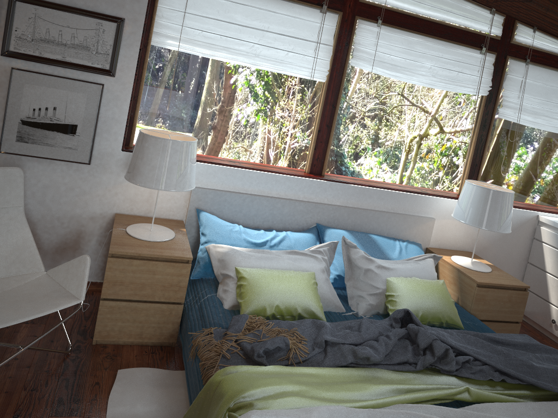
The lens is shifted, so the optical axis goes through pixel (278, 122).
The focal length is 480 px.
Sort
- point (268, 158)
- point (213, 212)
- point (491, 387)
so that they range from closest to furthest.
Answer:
point (491, 387) → point (213, 212) → point (268, 158)

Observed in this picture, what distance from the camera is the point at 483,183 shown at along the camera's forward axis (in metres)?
3.56

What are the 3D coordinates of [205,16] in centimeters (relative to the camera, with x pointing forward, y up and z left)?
(311, 70, 48)

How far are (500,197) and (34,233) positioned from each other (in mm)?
3021

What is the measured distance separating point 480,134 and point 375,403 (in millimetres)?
2583

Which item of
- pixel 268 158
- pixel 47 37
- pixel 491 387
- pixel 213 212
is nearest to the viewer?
pixel 491 387

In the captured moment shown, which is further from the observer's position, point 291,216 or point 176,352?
point 291,216

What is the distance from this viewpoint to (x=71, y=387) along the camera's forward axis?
2.12 m

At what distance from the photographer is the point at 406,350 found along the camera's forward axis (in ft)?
7.20

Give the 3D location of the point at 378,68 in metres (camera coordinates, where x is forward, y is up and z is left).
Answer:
(3.50, 0.40, -0.73)

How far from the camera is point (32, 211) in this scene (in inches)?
113

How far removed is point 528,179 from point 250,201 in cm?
247

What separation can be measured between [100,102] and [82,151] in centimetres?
32

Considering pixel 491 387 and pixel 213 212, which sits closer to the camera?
pixel 491 387

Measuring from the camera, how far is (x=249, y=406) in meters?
1.67

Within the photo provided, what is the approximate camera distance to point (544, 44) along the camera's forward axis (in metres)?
3.87

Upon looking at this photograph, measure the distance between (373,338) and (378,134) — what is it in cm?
169

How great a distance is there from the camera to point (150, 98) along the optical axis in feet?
10.2

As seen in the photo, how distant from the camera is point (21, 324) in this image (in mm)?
2512

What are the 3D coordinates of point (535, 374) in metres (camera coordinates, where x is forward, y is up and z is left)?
(2.21, -1.17, -1.19)

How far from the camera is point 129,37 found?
9.51 feet

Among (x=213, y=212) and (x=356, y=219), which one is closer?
(x=213, y=212)

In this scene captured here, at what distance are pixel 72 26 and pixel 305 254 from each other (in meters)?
1.93
